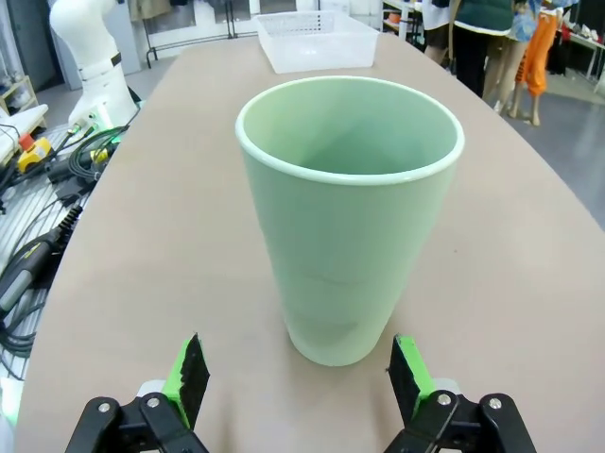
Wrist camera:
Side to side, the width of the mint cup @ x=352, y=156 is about 7.4 centimetres.
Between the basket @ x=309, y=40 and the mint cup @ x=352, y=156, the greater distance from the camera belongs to the basket.
